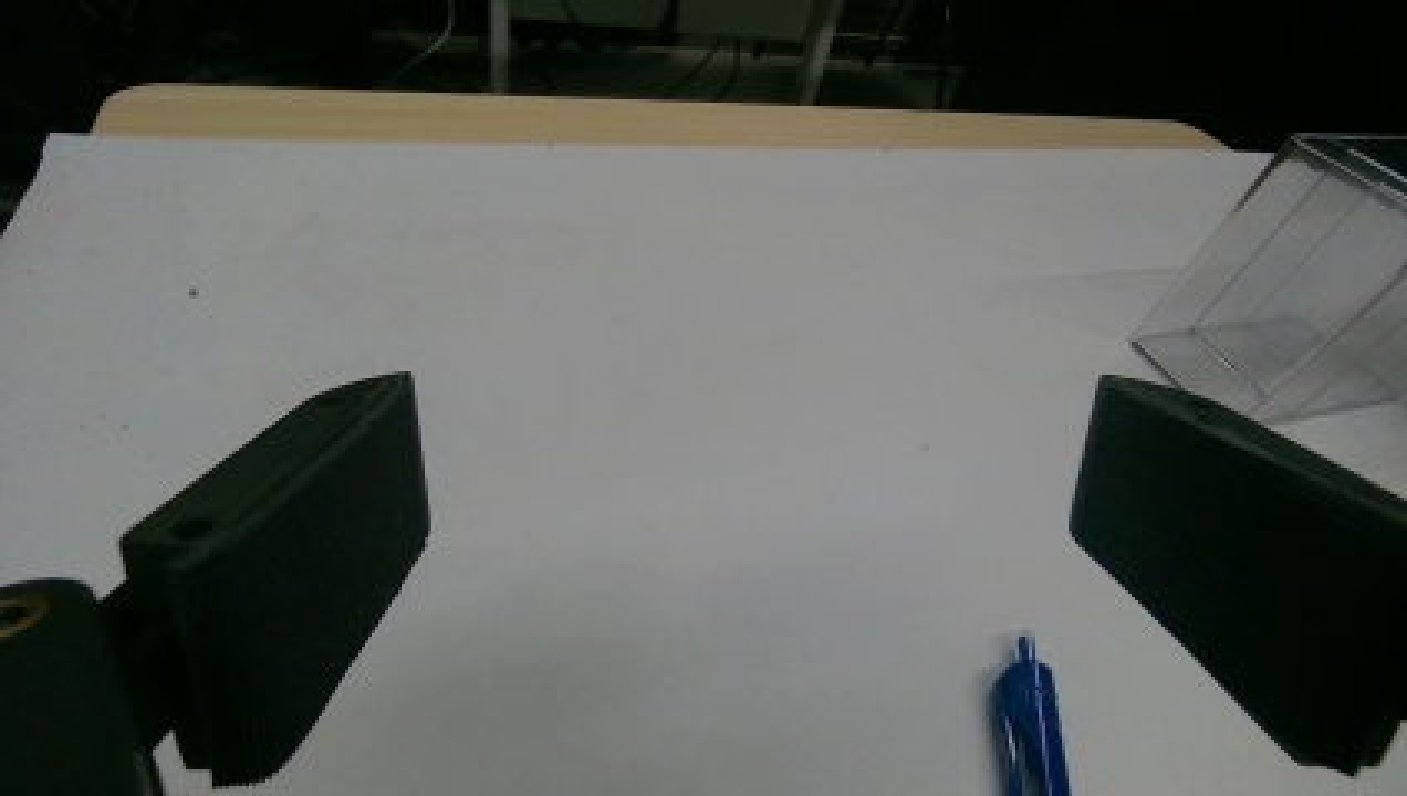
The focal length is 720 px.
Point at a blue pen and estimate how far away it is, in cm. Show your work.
Location: (1023, 688)
Opposite edges: (995, 723), (1058, 714)
Span in the image = sqrt((1058 - 995)^2 + (723 - 714)^2) = 64 px
Real span: about 1.6 cm
Distance = focal length * real span / span in the image = 720 * 1.6 / 64 = 18.0 cm
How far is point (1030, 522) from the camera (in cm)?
24.1
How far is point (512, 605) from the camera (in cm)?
18.5
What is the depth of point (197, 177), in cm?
28.2
